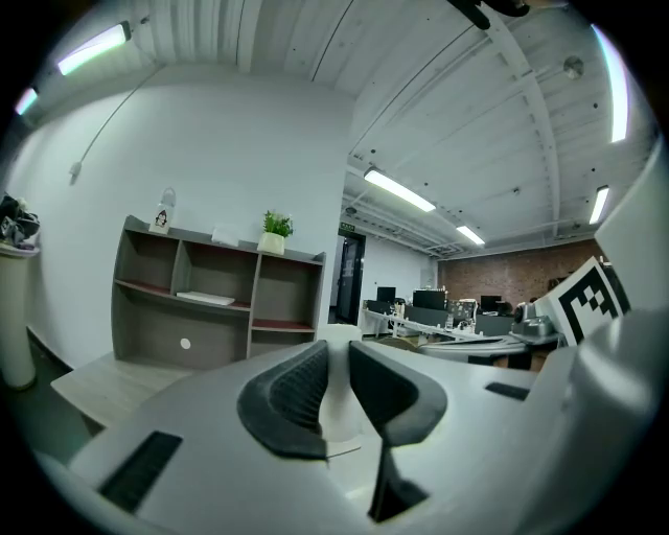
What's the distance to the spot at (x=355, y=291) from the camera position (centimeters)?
Around 365.3 centimeters.
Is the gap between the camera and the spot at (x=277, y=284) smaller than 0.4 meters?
no
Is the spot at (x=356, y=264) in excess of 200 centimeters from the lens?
yes
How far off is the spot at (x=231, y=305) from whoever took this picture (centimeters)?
48.0 centimeters, roughly.
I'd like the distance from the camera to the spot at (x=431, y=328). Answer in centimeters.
The depth is 189.2 centimeters.
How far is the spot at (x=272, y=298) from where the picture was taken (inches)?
Approximately 25.1 inches.
